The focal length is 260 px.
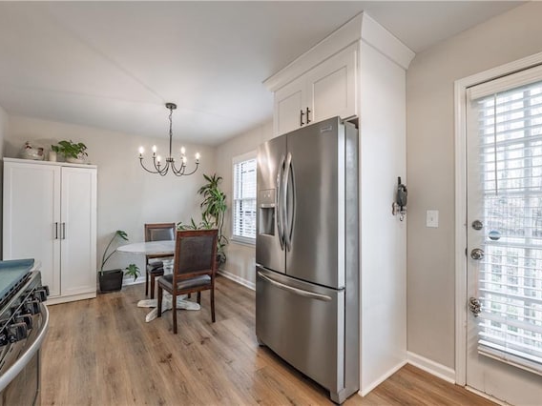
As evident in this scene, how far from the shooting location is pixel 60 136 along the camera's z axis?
3.87m

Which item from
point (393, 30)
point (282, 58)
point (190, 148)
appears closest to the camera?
point (393, 30)

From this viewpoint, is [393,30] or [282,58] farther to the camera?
[282,58]

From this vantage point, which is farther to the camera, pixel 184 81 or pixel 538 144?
pixel 184 81

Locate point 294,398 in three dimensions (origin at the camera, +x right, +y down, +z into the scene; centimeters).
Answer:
(16, 131, 171)

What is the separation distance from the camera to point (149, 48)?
6.68 feet

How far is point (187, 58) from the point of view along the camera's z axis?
7.14 feet

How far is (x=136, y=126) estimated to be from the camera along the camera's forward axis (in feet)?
13.0

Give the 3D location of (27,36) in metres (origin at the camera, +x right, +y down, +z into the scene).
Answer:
(-1.79, -1.23, 1.95)

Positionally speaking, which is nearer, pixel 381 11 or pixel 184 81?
pixel 381 11

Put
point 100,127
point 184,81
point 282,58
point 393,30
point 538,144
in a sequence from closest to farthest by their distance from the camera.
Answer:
point 538,144 < point 393,30 < point 282,58 < point 184,81 < point 100,127

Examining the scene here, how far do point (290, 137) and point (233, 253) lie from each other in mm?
3111

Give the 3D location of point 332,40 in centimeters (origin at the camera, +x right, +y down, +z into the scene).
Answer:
(45, -118, 185)

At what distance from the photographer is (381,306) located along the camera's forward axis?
187 centimetres

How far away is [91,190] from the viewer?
3.68 meters

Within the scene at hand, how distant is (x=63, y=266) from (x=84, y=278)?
0.30 m

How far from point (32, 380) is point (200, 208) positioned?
405 cm

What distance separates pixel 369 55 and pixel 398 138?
0.67m

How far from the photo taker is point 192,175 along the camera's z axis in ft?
16.5

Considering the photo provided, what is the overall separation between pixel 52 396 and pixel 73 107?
307cm

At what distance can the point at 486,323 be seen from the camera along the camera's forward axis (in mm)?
1682

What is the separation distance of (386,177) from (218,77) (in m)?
1.81

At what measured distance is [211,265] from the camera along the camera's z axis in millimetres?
2988
